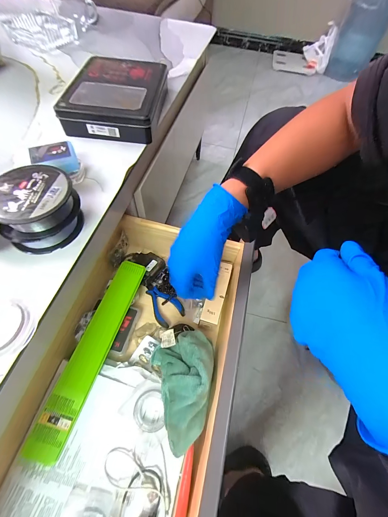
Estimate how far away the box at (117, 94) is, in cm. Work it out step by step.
Endpoints: (54, 104), (163, 104)
Actual size ≈ 19.8 cm
Apparent size = 163 - 54 = 109 px
Focal length ≈ 220 px
Depth = focal length × actual size / apparent size = 220 × 19.8 / 109 = 40.0 cm
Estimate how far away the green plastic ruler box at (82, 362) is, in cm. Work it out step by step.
Endpoints: (134, 262), (34, 462)
Actual size ≈ 36.3 cm
Apparent size = √((134 - 34)² + (462 - 262)²) = 224 px
Depth = focal length × actual size / apparent size = 220 × 36.3 / 224 = 35.7 cm
